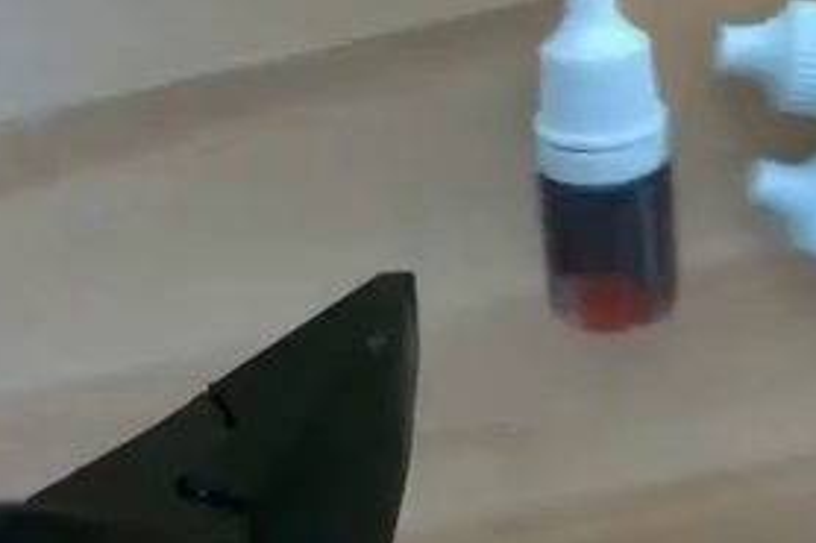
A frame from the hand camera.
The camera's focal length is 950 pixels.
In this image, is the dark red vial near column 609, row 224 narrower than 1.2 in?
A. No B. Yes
B
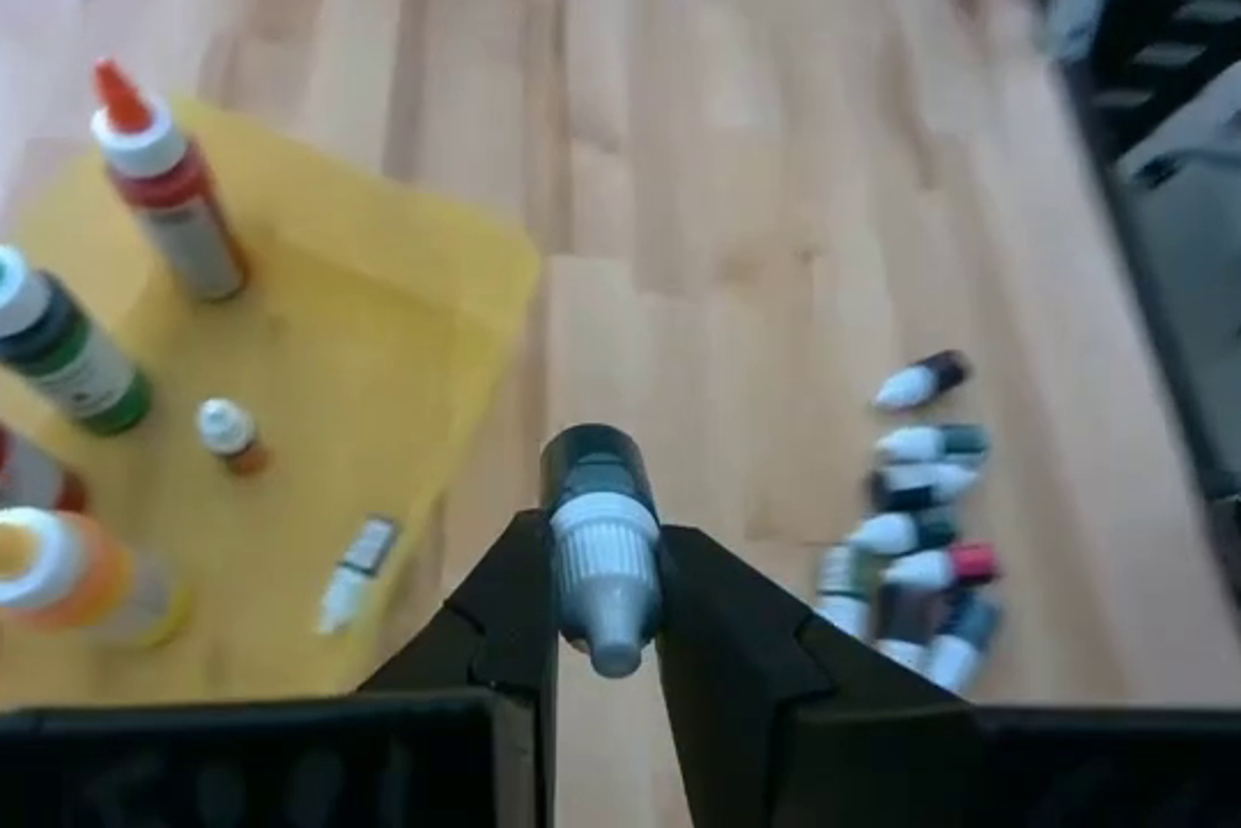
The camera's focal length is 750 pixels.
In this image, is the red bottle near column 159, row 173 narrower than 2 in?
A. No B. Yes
B
